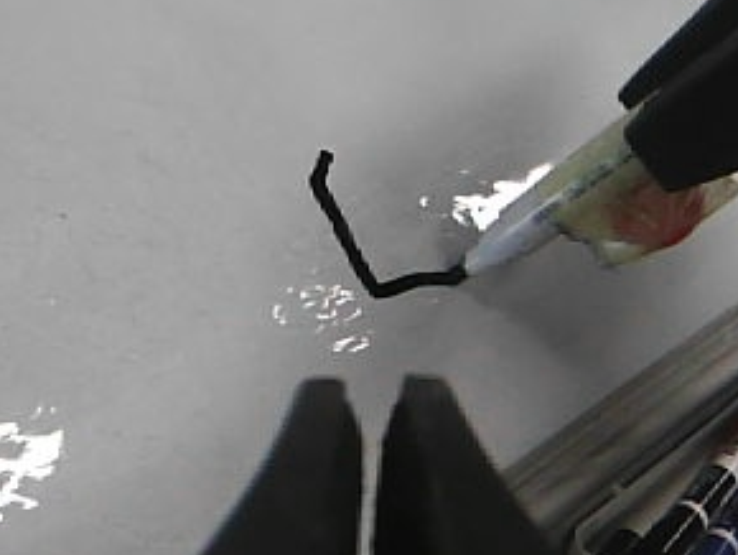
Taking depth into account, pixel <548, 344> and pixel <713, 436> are 24.9 centimetres apart.
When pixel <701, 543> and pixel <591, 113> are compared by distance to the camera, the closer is pixel <591, 113>.
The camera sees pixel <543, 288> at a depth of 38.1 centimetres.
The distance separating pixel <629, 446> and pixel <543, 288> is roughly 5.3 centimetres.
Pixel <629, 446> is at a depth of 38.5 centimetres.
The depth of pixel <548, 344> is 37.8 centimetres.
